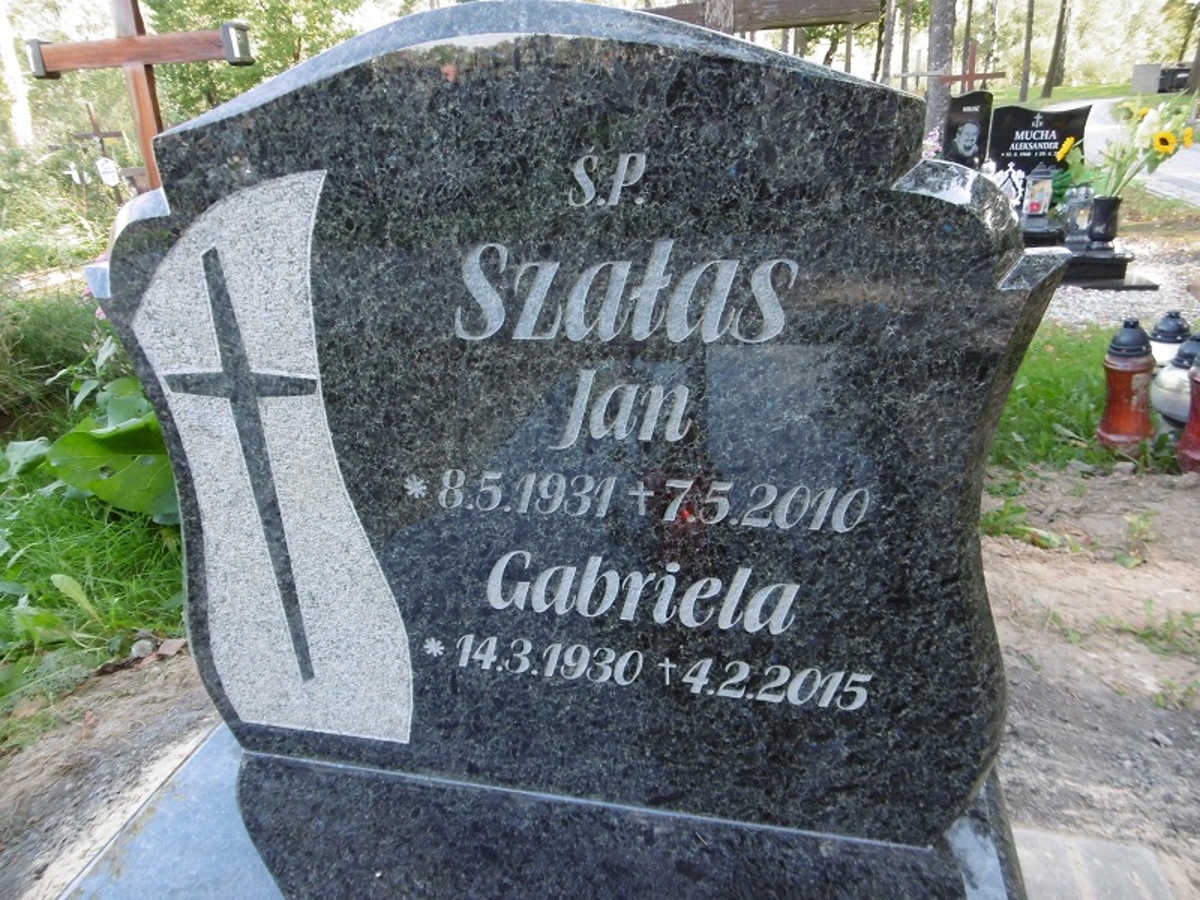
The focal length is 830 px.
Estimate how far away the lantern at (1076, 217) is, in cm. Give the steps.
Edges: (1080, 186), (1073, 250)
Real span: about 38.0 cm
Apparent span = sqrt((1080 - 1073)^2 + (250 - 186)^2) = 64 px
Depth = focal length * real span / apparent span = 830 * 38.0 / 64 = 492.8 cm
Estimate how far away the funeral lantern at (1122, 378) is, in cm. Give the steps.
Edges: (1135, 319), (1123, 454)
Real span: about 32.6 cm
Apparent span = sqrt((1135 - 1123)^2 + (454 - 319)^2) = 136 px
Depth = focal length * real span / apparent span = 830 * 32.6 / 136 = 199.0 cm
